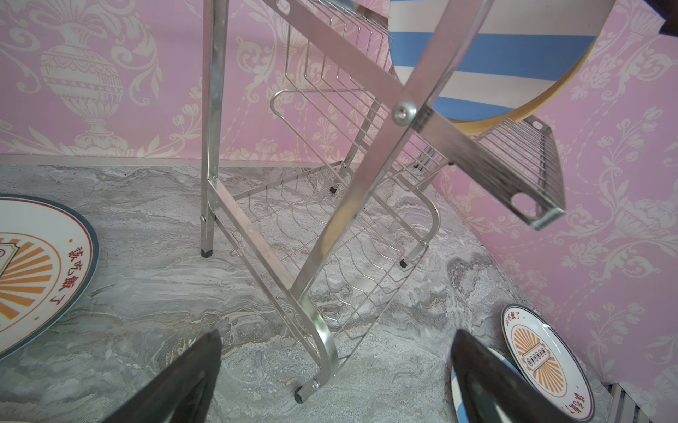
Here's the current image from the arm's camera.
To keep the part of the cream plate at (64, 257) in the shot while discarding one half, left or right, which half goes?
Right
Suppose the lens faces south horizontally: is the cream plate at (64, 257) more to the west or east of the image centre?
East
